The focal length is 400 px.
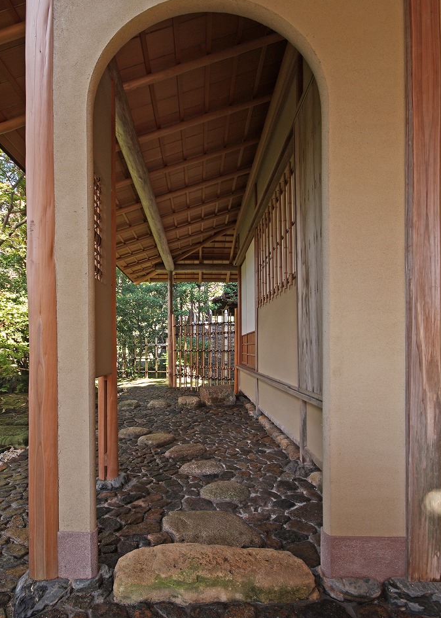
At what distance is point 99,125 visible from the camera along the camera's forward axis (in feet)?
10.2

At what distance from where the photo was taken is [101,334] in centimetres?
315

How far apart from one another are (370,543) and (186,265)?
9.60 meters

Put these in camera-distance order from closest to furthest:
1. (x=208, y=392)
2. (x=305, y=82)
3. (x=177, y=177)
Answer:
(x=305, y=82) < (x=177, y=177) < (x=208, y=392)

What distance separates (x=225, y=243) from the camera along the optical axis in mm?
11081

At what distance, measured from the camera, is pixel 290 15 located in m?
2.19

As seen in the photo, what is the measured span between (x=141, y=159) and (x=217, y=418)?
4.45 m

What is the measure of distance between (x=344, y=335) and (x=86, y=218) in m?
1.58

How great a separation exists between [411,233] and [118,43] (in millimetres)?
1975

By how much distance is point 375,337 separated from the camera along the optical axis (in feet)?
7.35

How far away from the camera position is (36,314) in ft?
7.13

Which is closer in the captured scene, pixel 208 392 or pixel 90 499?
pixel 90 499

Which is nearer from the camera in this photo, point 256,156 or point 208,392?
point 256,156

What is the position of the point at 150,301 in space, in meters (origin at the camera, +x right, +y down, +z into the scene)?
(-3.08, -0.35, 17.65)

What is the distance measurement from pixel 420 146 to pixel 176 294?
716 inches

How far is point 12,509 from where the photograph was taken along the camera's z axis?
330 cm

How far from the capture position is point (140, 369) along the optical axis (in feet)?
51.5

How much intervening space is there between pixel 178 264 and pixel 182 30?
310 inches

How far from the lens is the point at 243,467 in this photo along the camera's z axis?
14.0 feet

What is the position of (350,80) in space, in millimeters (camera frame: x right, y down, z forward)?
(725, -1279, 2224)

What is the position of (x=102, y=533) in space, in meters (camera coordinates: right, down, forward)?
(-0.82, 1.55, 2.80)

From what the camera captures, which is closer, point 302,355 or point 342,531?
point 342,531

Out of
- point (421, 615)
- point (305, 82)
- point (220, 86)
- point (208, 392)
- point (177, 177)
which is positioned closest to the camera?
point (421, 615)
